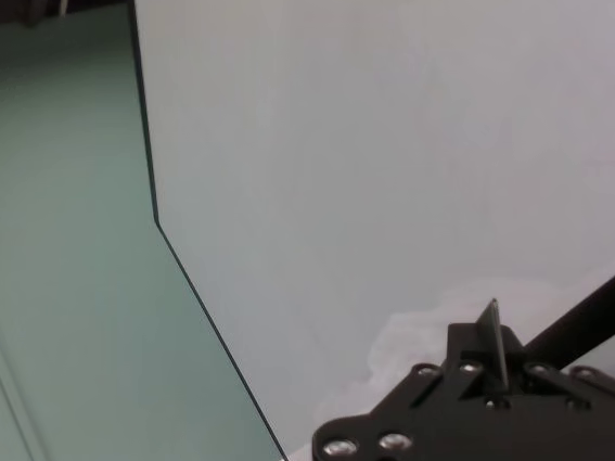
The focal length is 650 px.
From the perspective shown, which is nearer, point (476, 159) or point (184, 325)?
point (476, 159)

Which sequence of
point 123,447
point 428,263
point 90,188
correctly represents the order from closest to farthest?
point 428,263
point 123,447
point 90,188

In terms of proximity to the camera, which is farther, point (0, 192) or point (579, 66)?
point (0, 192)

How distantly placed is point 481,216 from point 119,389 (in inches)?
55.62

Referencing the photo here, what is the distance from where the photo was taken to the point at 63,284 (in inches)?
64.12

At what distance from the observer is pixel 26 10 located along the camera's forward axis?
6.583 ft

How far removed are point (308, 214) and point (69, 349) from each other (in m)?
1.281

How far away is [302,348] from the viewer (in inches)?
22.72

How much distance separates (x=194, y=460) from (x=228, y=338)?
71.2 centimetres

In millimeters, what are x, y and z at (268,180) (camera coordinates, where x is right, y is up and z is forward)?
(-29, 37, 484)

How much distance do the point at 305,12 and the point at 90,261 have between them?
4.771 feet

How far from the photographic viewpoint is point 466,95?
9.79 inches

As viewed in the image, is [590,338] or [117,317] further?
[117,317]

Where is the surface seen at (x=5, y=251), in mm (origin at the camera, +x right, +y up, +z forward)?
(-744, -51, 1641)

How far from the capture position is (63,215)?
1.719 m

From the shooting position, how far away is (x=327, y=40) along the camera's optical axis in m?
0.328

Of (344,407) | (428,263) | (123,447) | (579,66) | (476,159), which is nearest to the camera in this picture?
(579,66)

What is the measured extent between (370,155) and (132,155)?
5.305 feet

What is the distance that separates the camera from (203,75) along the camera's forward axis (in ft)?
1.732

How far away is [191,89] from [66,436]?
114.5 cm

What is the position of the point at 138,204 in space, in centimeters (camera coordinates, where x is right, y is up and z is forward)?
(-45.6, 7.0, 177.9)

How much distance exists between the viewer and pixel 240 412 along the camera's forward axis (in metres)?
1.561

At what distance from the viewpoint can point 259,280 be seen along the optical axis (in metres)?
0.615
